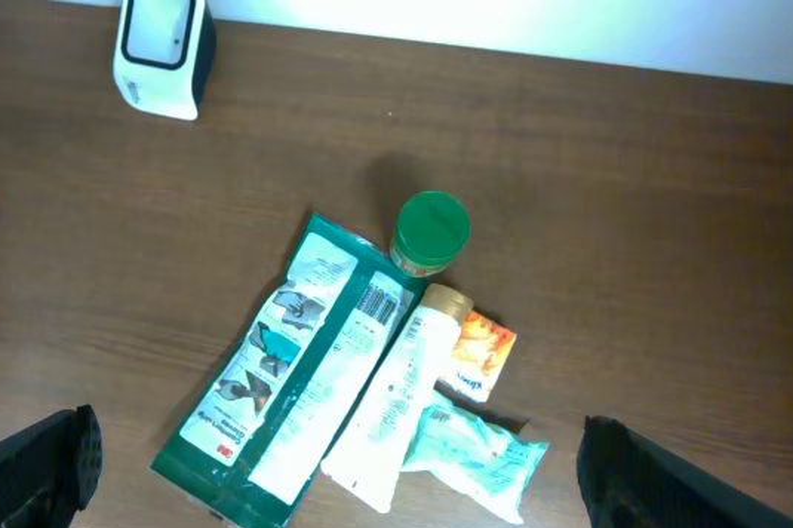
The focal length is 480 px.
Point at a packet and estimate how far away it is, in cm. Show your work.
Pixel: (466, 450)
Opposite edges: (417, 431), (528, 482)
Span in the image = √((528 - 417)² + (482 - 431)²) = 122 px
Physical span ≈ 10.6 cm
Distance = focal length · physical span / span in the image = 480 · 10.6 / 122 = 41.7 cm
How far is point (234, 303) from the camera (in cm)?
51.3
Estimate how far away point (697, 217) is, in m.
0.520
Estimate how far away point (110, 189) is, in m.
0.549
